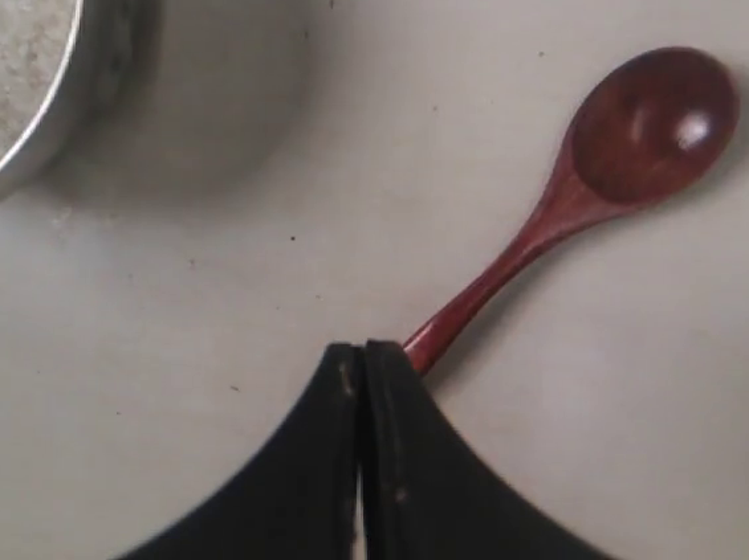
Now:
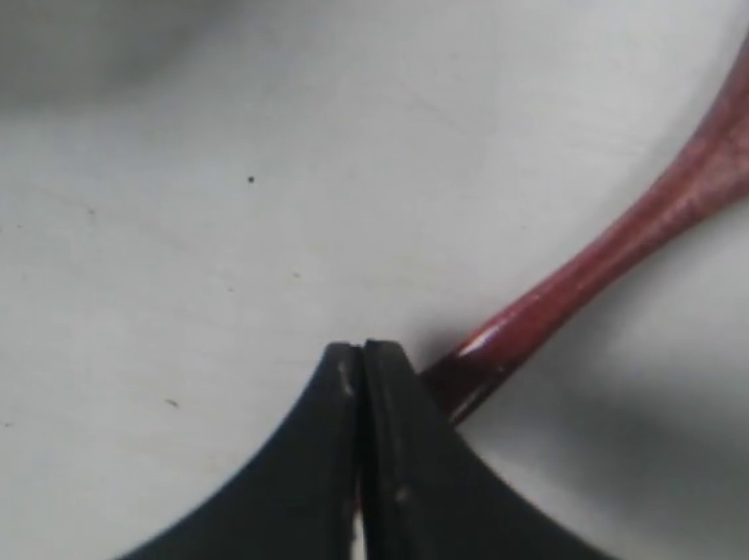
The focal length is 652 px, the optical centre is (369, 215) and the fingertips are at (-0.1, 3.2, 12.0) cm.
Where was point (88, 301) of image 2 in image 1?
[187, 319]
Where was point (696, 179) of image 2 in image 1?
[538, 231]
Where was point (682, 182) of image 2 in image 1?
[531, 233]
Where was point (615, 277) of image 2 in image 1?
[499, 287]
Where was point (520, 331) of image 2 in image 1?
[449, 322]
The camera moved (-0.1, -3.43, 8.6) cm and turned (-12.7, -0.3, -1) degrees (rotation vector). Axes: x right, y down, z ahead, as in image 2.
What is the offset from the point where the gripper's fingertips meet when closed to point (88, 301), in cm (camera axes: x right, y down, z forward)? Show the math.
In image 1: (187, 319)
Lens distortion: small
Corrected for the turn = (187, 319) rotated by (12.7, 0.3, 1) degrees = (192, 170)
Shift in y = 170 - 301 = -131 px
Pixels from centre = 170 - 215 = -45 px
Depth = (focal length * move down - pixels from centre * move ahead) / shift = (652 * (-3.43) - (-45) * 8.6) / (-131) = (-2236.36 - (-387)) / (-131) = -1849.36 / (-131) = 14.1 cm
Right of the camera = (x - centre x) * depth / focal length = (88 - 369) * 14.1 / 652 = -6.1 cm
Down from the camera = (y - centre y) * depth / focal length = (301 - 215) * 14.1 / 652 = 1.9 cm
Offset = (right, down, depth) - fingertips = (-6.1, 1.9, 14.1) - (-0.1, 3.2, 12.0) = (-6.0, -1.3, 2.1) cm
Between the fingers? no
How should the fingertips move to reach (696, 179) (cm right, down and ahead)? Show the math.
In image 1: (538, 231)
Lens distortion: small
Corrected for the turn = (538, 231) rotated by (12.7, 0.3, 1) degrees = (546, 88)
Shift in x = 546 - 696 = -150 px
Pixels from centre = 546 - 369 = 177 px
Depth = (focal length * move right - pixels from centre * move ahead) / shift = (652 * (-0.1) - 177 * 8.6) / (-150) = (-65.2 - 1522.2) / (-150) = -1587.4 / (-150) = 10.6 cm
Right of the camera = (x - centre x) * depth / focal length = (696 - 369) * 10.6 / 652 = 5.3 cm
Down from the camera = (y - centre y) * depth / focal length = (179 - 215) * 10.6 / 652 = -0.6 cm
Offset = (right, down, depth) - fingertips = (5.3, -0.6, 10.6) - (-0.1, 3.2, 12.0) = (5.4, -3.8, -1.4) cm
Between the fingers? no
